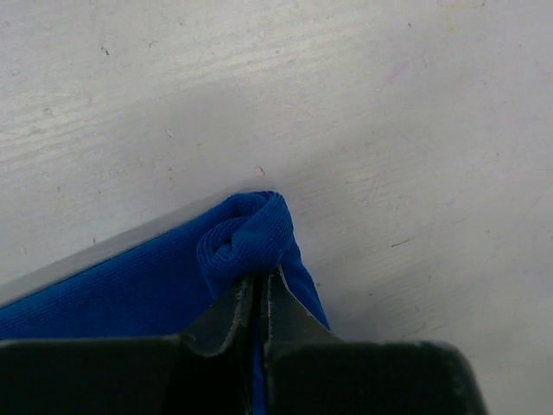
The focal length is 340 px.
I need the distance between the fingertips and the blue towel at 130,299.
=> About 62 mm from the blue towel at 130,299.
